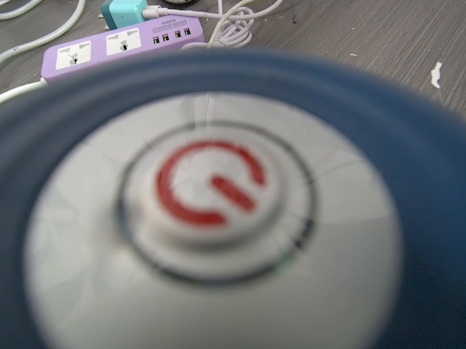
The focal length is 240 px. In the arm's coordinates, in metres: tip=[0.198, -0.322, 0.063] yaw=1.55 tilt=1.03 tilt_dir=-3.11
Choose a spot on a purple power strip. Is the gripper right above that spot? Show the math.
Purple power strip: at (164, 33)
Going straight down, the gripper lands at: (222, 328)
Offset right in the picture: about -0.048 m
Offset up in the picture: about 0.231 m
Picture right, in the arm's axes = (cos(yaw), sin(yaw)) = (cos(1.55), sin(1.55)) = (0.021, 1.000)
Picture up, in the arm's axes = (-sin(yaw), cos(yaw)) = (-1.000, 0.021)
Move = offset right * picture right + offset up * picture up = -0.048 * (0.021, 1.000) + 0.231 * (-1.000, 0.021) = (-0.232, -0.043) m
Target = tip + move = (0.198, -0.322) + (-0.232, -0.043) = (-0.034, -0.365) m
Length of the move = sqrt((-0.232)^2 + (-0.043)^2) = 0.236 m
Lined up (within 0.02 m)? 0.236 >= 0.02, so no
